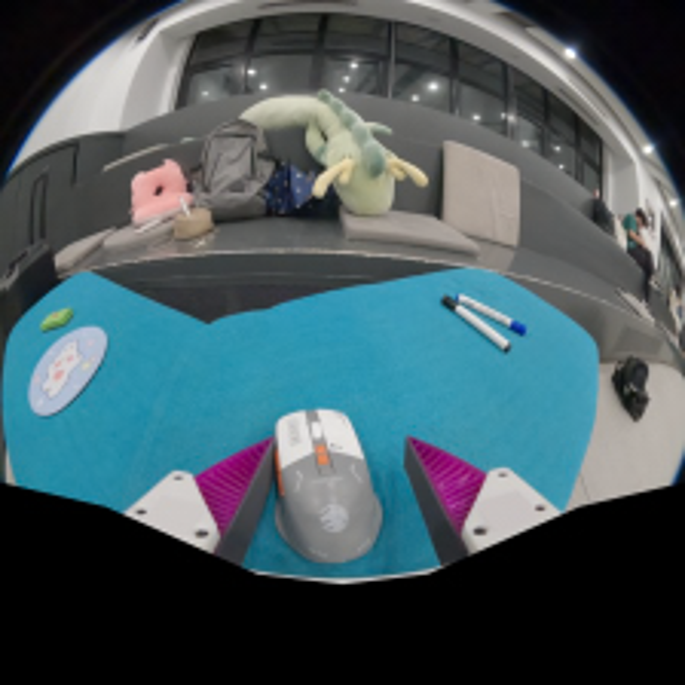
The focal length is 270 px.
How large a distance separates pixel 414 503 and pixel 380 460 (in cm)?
4.7

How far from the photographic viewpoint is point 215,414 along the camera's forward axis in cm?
22.1

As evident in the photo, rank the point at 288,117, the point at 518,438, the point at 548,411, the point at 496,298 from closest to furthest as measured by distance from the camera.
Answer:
the point at 518,438
the point at 548,411
the point at 496,298
the point at 288,117

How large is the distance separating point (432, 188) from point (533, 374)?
107.7cm

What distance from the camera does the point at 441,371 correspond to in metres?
0.300

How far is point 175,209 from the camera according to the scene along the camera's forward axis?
80.3 cm

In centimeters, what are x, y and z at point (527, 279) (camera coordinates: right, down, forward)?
(60.6, -20.2, 70.7)

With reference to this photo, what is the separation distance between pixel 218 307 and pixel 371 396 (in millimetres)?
582

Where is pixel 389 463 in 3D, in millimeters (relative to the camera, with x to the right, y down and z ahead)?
(38, 100, 201)

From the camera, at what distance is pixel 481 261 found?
2.450 feet

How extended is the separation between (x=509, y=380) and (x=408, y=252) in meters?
0.498

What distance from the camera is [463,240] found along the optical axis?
32.02 inches

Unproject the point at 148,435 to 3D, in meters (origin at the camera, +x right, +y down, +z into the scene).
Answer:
(-0.179, 0.087, 0.185)

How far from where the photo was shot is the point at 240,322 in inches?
13.73

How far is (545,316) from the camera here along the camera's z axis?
48.0cm

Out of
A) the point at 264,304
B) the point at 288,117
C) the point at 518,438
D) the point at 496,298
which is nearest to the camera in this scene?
the point at 518,438

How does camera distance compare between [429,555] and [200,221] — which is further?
[200,221]

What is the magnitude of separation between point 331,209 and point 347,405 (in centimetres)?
99.9

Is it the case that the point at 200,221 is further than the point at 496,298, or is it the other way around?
the point at 200,221

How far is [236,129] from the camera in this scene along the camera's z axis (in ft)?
2.410

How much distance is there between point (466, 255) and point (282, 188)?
70.9 centimetres

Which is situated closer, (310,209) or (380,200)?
(380,200)

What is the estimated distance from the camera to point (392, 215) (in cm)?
98.1
